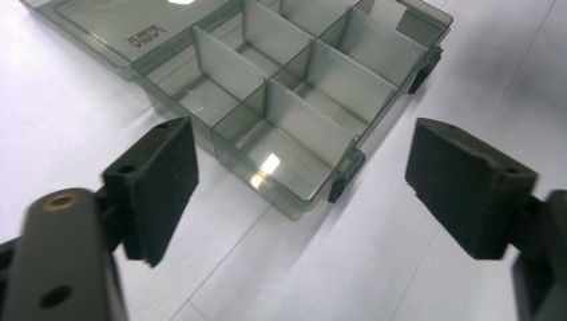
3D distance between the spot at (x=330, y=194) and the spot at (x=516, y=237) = 107 millimeters.
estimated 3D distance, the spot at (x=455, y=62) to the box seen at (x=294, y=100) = 184 millimeters.
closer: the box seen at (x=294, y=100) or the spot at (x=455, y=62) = The box seen at (x=294, y=100).
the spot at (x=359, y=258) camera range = 172 millimeters.
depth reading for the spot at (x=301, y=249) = 170 millimeters.
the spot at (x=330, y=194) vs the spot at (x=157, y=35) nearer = The spot at (x=330, y=194).
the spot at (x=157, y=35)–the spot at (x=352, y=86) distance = 156 millimeters.
